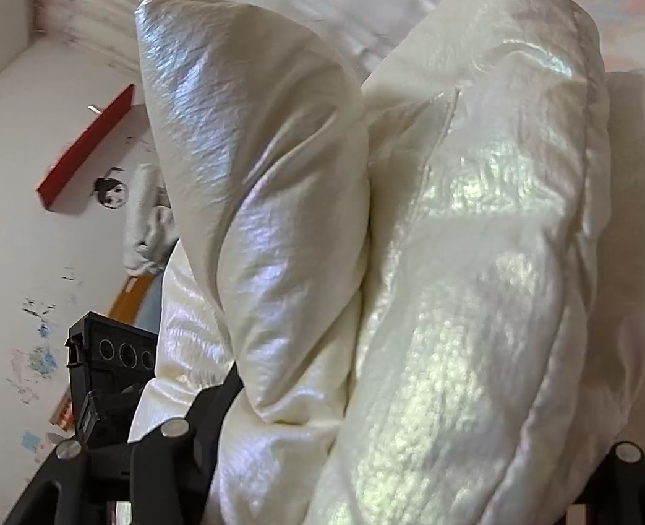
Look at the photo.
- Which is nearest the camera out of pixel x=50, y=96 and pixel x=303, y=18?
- pixel x=303, y=18
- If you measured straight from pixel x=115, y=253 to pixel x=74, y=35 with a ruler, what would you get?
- 1.24 metres
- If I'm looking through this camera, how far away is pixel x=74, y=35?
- 1.44 metres
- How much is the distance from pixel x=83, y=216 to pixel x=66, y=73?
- 0.82 metres
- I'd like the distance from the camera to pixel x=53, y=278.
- 1.30 metres
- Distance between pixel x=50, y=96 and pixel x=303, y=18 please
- 1.31 metres
